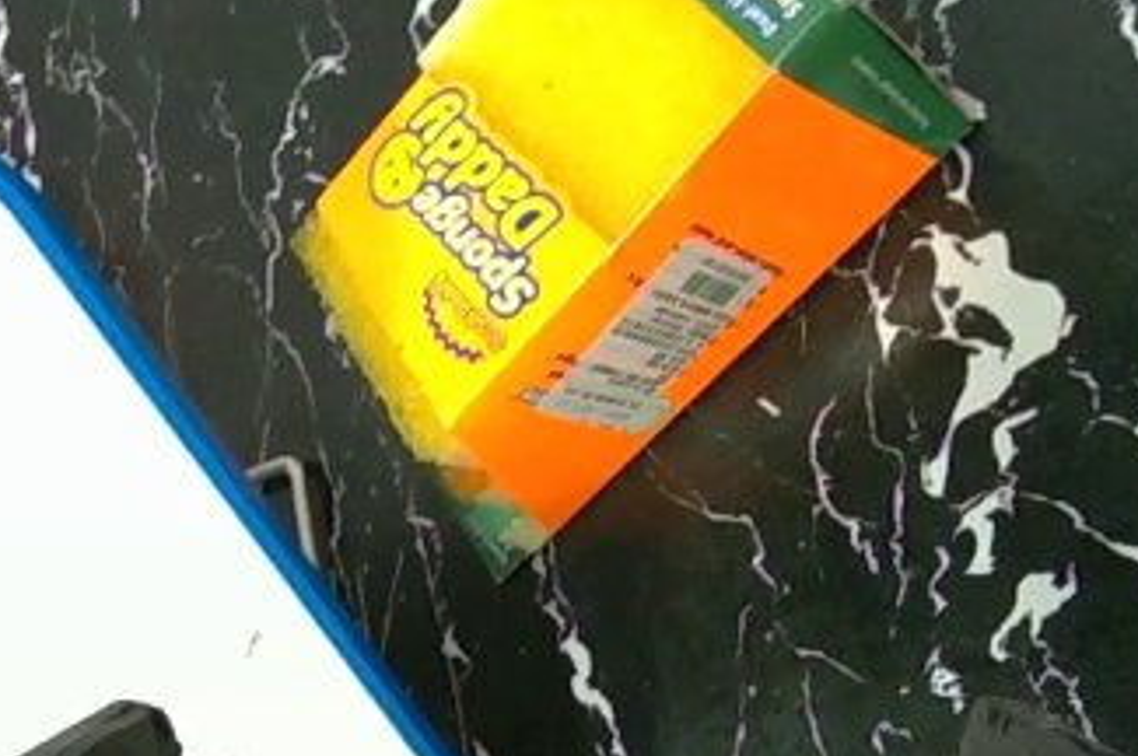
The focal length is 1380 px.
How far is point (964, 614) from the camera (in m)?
0.288
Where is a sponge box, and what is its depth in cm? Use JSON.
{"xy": [653, 127], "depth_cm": 26.1}
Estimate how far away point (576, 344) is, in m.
0.281
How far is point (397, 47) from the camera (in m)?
0.394
